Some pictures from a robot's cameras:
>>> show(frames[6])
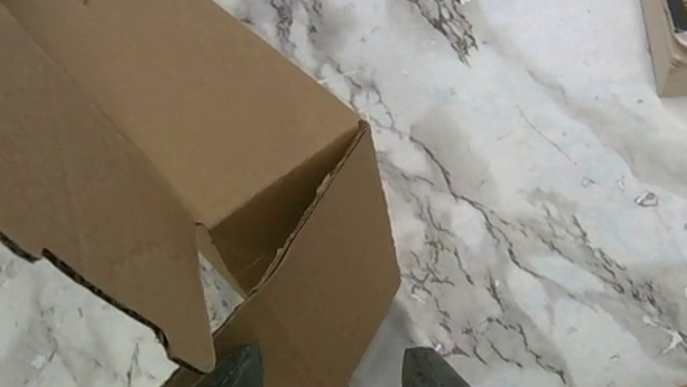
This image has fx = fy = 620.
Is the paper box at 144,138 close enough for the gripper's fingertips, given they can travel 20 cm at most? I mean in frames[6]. Yes.
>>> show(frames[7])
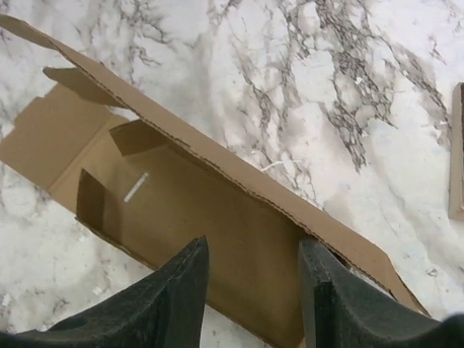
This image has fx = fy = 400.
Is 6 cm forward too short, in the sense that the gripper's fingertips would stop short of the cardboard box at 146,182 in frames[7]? Yes.
